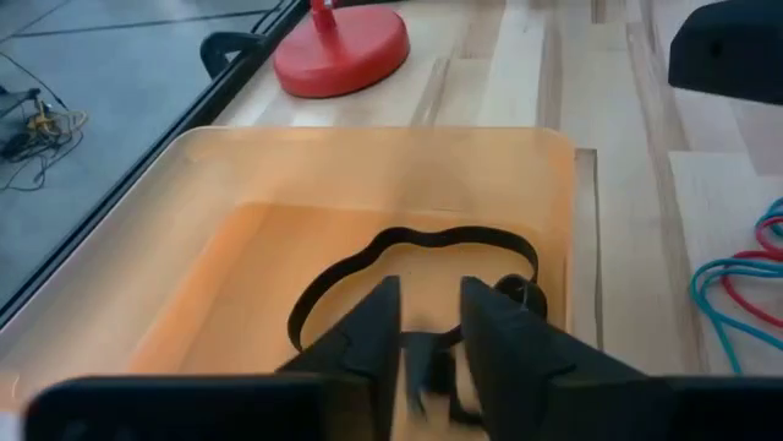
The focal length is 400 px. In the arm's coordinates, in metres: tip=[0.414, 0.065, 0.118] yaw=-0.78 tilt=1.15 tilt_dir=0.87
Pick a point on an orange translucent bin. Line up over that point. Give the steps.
Orange translucent bin: pixel (259, 202)
Spot straight below the gripper: (457, 426)
Gap right in the image: about -0.131 m
Gap up in the image: about 0.165 m
Image right, in the arm's axes = (cos(yaw), sin(yaw)) = (cos(-0.78), sin(-0.78)) = (0.711, -0.703)
Image up, in the arm's axes = (-sin(yaw), cos(yaw)) = (0.703, 0.711)
Move = gap right * image right + gap up * image up = -0.131 * (0.711, -0.703) + 0.165 * (0.703, 0.711) = (0.023, 0.209) m
New position = tip + move = (0.414, 0.065) + (0.023, 0.209) = (0.437, 0.274) m
Distance to move = sqrt(0.023^2 + 0.209^2) = 0.210 m
Lined up to begin with (within 0.02 m)? 0.210 >= 0.02, so no
